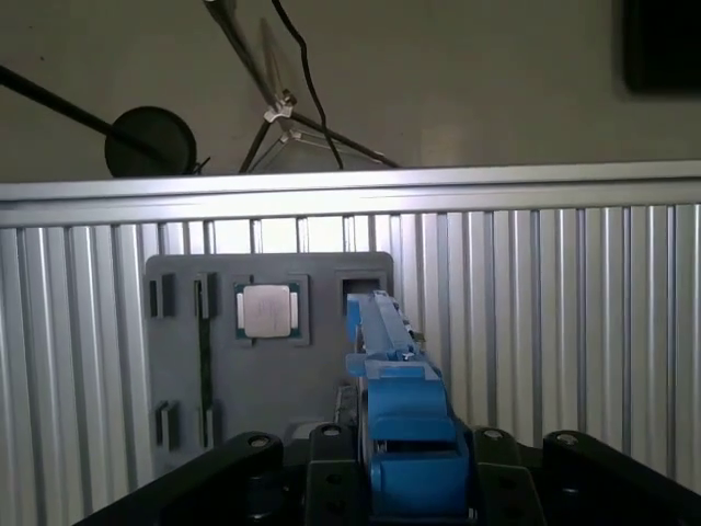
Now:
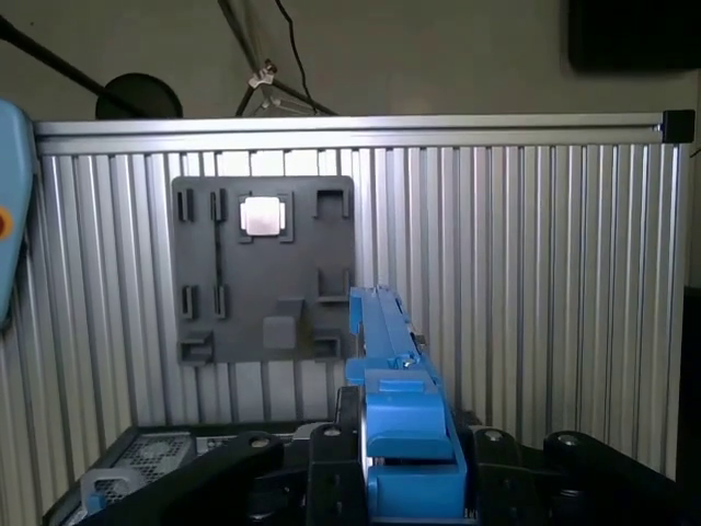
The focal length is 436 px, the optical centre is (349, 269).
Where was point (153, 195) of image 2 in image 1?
[122, 281]
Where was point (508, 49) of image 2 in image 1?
[555, 71]
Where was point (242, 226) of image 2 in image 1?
[239, 324]
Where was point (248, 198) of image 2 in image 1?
[247, 287]
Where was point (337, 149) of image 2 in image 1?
[370, 215]
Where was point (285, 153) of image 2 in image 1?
[298, 221]
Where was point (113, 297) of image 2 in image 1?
[67, 418]
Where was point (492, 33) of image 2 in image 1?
[536, 54]
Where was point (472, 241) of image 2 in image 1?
[558, 338]
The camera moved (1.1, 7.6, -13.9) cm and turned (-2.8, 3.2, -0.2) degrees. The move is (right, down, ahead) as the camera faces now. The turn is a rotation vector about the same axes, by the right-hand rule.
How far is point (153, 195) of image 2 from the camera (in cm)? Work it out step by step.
In image 1: (122, 281)
Lens distortion: small
Without the rotation = (122, 281) rotated by (2.8, -3.2, 0.2) degrees = (90, 259)
Shift in y = 259 - 195 = 64 px
Pixels from centre = 259 - 269 = -10 px
Depth = (focal length * move down - pixels from centre * move ahead) / shift = (436 * 7.6 - (-10) * (-13.9)) / 64 = (3313.6 - 139) / 64 = 3174.6 / 64 = 49.6 cm
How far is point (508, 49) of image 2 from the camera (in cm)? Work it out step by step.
In image 1: (555, 71)
Lens distortion: small
Without the rotation = (555, 71) rotated by (2.8, -3.2, 0.2) degrees = (531, 51)
Shift in x = 531 - 508 = 23 px
Pixels from centre = 531 - 349 = 182 px
Depth = (focal length * move right - pixels from centre * move ahead) / shift = (436 * 1.1 - 182 * (-13.9)) / 23 = (479.6 - (-2529.8)) / 23 = 3009.4 / 23 = 130.8 cm
